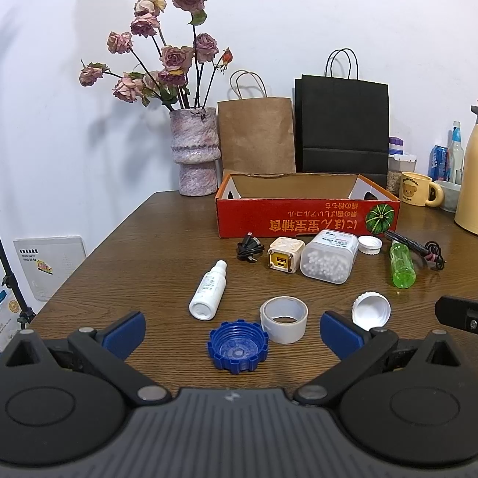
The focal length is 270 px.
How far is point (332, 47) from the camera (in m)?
0.629
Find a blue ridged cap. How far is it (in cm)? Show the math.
Position in the image: (238, 346)
Endpoints: (208, 352), (268, 342)
Apparent size = √((268 − 208)² + (352 − 342)²) = 61 px
Actual size ≈ 5.3 cm
Depth = focal length × actual size ÷ apparent size = 270 × 5.3 ÷ 61 = 23.5 cm
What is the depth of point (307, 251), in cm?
34.1
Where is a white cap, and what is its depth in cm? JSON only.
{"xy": [371, 311], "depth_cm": 25.4}
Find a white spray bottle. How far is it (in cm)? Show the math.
Position in the image: (208, 291)
Endpoints: (199, 284), (222, 295)
Apparent size = √((222 − 199)² + (295 − 284)²) = 25 px
Actual size ≈ 2.8 cm
Depth = focal length × actual size ÷ apparent size = 270 × 2.8 ÷ 25 = 30.2 cm
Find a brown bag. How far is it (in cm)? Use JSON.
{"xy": [255, 136], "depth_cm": 71.4}
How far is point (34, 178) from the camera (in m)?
0.851
